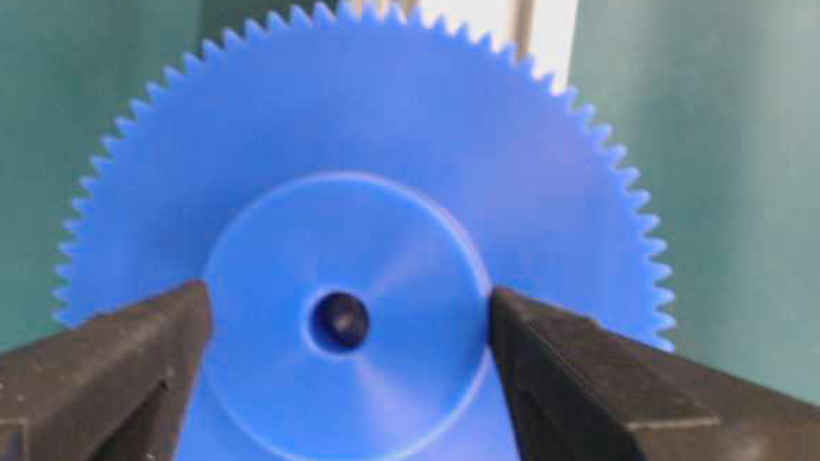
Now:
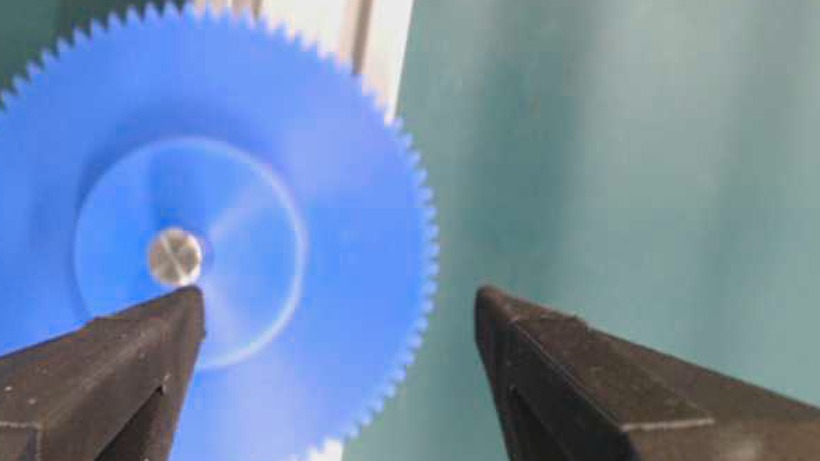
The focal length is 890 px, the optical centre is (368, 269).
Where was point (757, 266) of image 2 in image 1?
out of view
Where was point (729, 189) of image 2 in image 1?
out of view
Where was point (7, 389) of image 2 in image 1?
on the gripper
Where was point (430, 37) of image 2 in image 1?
[582, 47]
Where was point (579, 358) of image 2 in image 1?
on the gripper
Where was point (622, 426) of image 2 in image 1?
on the gripper
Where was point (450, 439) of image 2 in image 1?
out of view
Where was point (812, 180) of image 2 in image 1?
out of view
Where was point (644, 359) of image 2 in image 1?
on the gripper
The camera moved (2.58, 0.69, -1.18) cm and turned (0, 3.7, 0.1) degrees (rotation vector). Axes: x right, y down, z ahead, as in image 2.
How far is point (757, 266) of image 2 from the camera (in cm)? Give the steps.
In image 1: out of view, so can't triangulate
Estimated depth ≈ 27.4 cm
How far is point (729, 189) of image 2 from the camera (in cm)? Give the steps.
In image 1: out of view, so can't triangulate
Estimated depth ≈ 27.6 cm
